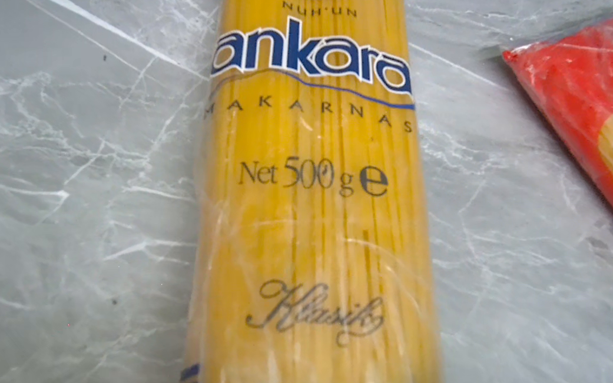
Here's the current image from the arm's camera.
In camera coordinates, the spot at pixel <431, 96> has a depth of 17 centimetres.
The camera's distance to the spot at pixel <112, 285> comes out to 13 centimetres.
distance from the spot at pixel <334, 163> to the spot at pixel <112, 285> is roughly 8 centimetres
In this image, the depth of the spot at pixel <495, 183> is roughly 16 centimetres.
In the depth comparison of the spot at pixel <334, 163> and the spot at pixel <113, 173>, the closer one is the spot at pixel <334, 163>.
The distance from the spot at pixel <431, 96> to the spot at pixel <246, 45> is 8 centimetres.
